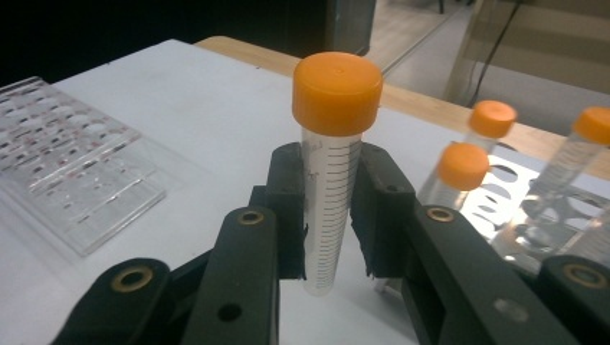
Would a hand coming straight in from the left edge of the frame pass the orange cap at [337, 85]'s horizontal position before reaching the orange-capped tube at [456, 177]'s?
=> yes
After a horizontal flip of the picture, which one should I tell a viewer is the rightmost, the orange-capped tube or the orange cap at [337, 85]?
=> the orange cap
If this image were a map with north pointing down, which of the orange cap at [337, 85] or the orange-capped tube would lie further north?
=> the orange-capped tube
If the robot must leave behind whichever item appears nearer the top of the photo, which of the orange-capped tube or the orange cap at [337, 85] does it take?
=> the orange-capped tube
